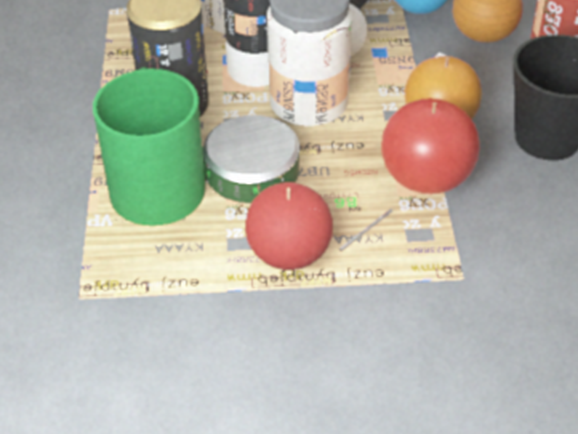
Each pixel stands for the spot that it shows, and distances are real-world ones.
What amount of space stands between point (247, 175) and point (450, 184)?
17.2 cm

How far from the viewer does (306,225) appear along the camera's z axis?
0.830 m

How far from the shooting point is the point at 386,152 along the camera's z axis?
90.2cm

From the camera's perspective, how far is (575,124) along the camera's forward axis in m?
0.917

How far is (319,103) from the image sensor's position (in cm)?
96.5

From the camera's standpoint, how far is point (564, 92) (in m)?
0.974

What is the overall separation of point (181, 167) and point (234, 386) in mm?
188

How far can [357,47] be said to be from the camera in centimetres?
103.4

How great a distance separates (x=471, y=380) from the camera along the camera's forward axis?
2.630 feet

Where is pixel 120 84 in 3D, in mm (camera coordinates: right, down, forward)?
(-142, -112, 888)

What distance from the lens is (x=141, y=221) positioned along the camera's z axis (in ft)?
2.972

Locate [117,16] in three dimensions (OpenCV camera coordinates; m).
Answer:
(-0.181, -0.211, 1.111)

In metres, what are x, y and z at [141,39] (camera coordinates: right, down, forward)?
(-0.129, -0.155, 0.919)

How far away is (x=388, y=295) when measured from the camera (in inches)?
33.72
